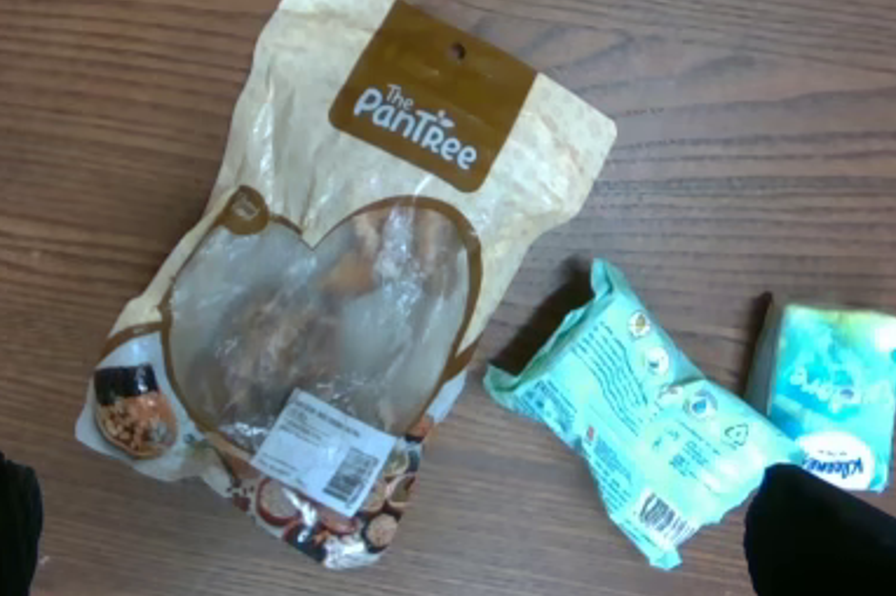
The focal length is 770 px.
For the tan Pantree snack bag, the width is 12.7 centimeters.
A ruler laid along the tan Pantree snack bag would read about 21.7 centimeters.
